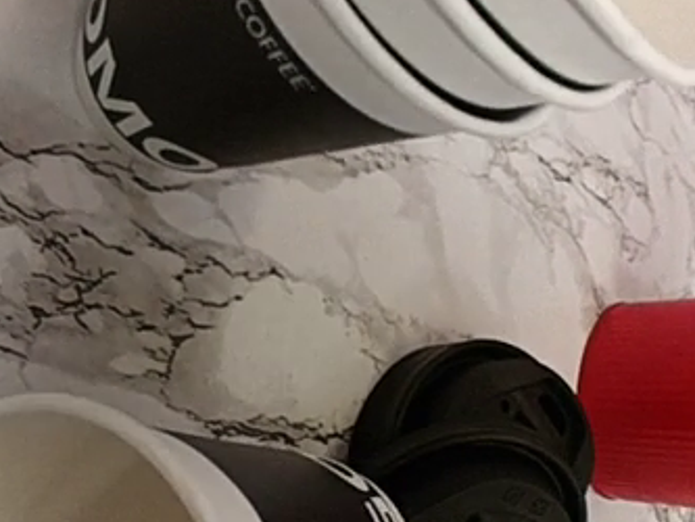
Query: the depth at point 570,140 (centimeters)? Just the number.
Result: 35.4
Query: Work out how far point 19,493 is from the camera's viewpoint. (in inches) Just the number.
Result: 4.7
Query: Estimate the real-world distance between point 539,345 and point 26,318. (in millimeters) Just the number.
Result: 225
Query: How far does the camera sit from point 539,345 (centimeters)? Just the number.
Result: 31.7
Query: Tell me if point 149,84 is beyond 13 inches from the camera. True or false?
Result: False
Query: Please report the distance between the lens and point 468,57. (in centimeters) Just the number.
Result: 9.9
